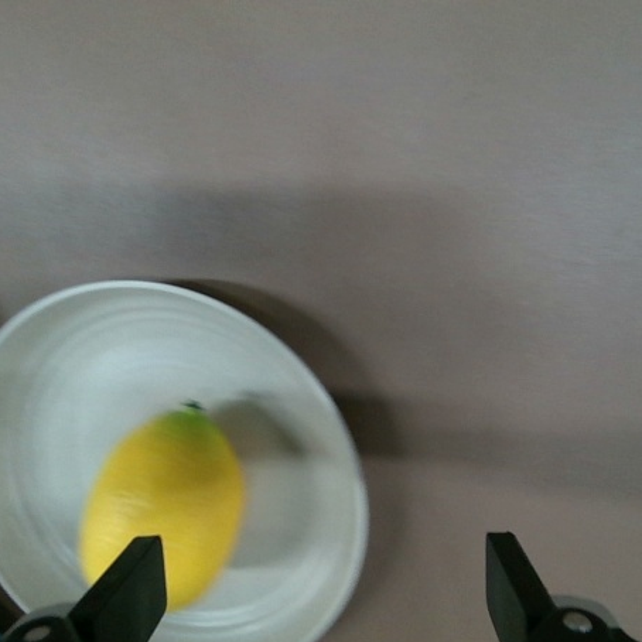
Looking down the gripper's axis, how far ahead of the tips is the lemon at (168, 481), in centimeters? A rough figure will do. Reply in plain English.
Along where the gripper points, the separation between its tips and the lemon at (168, 481) is 4 centimeters.

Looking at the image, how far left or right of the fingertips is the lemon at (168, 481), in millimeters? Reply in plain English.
The sideways correction needed to align the end effector with the lemon at (168, 481) is 62 millimeters left.

